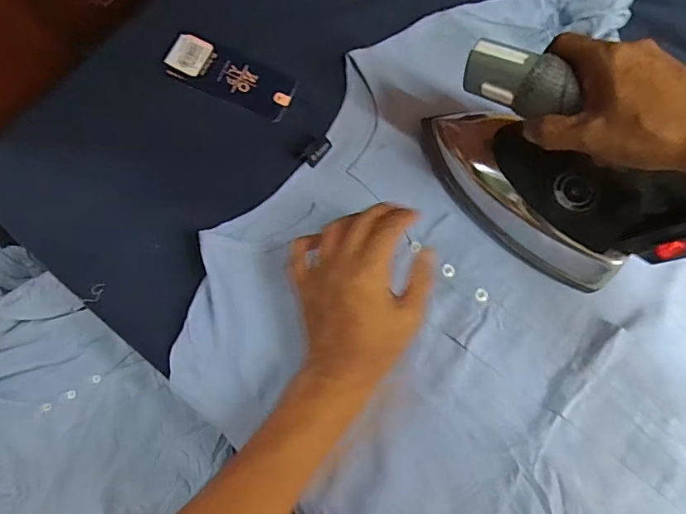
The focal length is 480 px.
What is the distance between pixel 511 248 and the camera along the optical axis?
39.8cm

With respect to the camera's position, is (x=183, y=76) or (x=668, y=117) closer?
(x=668, y=117)

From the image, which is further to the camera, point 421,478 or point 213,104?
point 213,104

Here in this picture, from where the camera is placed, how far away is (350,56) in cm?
43.9

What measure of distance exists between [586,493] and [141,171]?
17.00 inches

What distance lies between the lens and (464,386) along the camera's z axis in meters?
0.373

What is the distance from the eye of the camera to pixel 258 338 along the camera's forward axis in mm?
377

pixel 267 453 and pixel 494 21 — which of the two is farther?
pixel 494 21

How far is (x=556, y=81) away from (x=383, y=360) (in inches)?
7.89

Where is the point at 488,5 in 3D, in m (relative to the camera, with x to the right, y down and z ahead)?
(0.136, -0.235, 0.450)

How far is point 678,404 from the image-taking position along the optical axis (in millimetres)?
365

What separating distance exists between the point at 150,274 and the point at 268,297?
0.103 m

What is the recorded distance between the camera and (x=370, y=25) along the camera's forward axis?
0.465 meters

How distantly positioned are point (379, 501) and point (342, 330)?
14.1 cm

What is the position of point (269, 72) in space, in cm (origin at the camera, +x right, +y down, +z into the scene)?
(-6.8, -16.9, 44.2)

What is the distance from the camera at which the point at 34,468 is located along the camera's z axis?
1.846ft

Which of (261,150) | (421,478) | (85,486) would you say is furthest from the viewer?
(85,486)

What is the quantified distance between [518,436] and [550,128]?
223 mm

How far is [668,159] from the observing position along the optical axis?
0.251 meters

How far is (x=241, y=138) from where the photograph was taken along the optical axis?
42.5 cm

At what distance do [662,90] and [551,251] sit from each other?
16.0cm

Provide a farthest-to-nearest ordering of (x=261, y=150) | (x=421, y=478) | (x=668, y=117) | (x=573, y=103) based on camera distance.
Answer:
1. (x=261, y=150)
2. (x=421, y=478)
3. (x=573, y=103)
4. (x=668, y=117)

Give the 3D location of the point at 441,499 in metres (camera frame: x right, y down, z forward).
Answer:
(0.073, 0.179, 0.354)
